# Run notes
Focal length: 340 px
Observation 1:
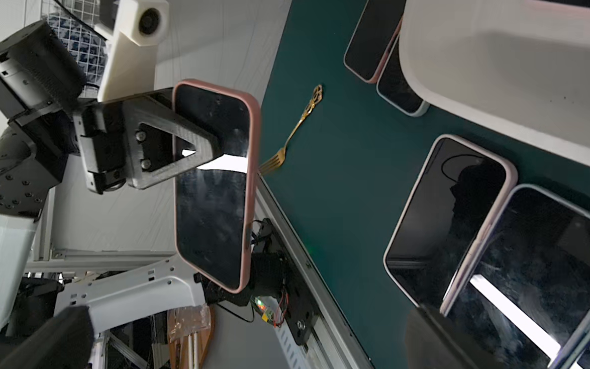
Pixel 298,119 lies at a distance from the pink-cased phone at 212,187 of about 14 inches.
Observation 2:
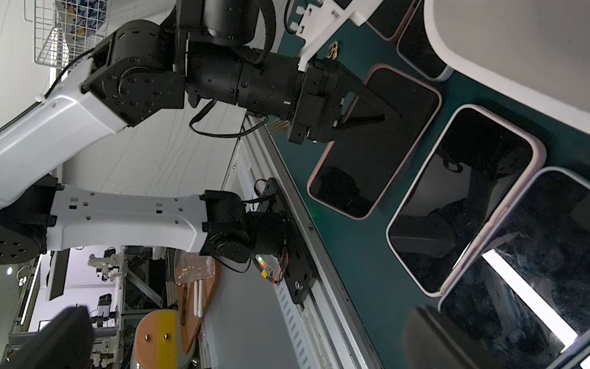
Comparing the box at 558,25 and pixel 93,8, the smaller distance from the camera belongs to the box at 558,25.
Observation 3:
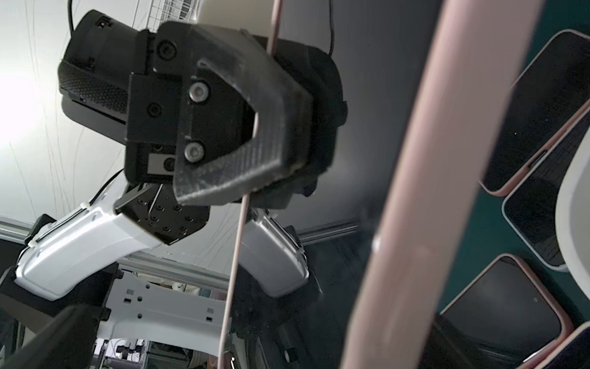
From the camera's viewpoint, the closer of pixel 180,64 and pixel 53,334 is pixel 53,334.
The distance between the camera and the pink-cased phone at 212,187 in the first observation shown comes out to 9 inches.
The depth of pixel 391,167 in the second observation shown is 15 inches.
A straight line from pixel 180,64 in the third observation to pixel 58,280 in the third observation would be 11 inches long.
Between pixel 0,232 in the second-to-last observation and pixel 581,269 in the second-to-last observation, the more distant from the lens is pixel 0,232 in the second-to-last observation.
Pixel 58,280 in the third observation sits 12 inches from the camera.
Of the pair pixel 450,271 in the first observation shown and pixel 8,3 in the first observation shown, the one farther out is pixel 8,3 in the first observation shown.
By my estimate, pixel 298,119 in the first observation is 23 inches from the camera.
